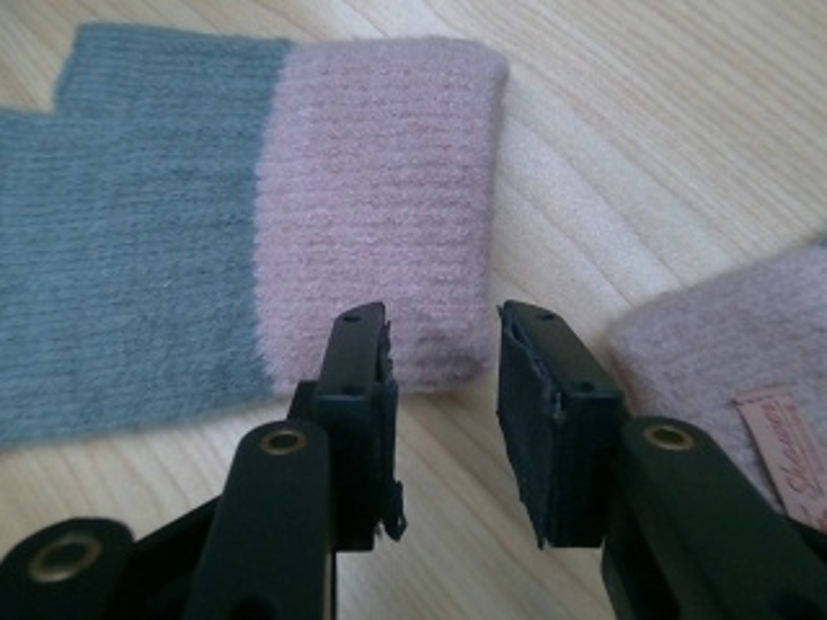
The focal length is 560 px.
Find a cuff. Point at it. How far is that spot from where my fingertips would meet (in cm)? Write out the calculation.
Where the fingertips would meet: pixel (441, 342), depth ≈ 11.2 cm
Cuff: pixel (381, 205), depth ≈ 12.7 cm
Forward = object depth − fingertip depth = 12.7 − 11.2 = 1.5 cm
Right of the fingertips ≈ -1.2 cm
Down from the fingertips ≈ -3.0 cm
Total distance = √(forward² + right² + down²) = √(1.5² + (-1.2)² + (-3.0)²) = 3.6 cm
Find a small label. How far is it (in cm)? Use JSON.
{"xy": [797, 458], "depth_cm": 10.4}
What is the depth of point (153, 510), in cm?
13.1
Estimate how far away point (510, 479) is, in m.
0.125
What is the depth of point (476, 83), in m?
0.130
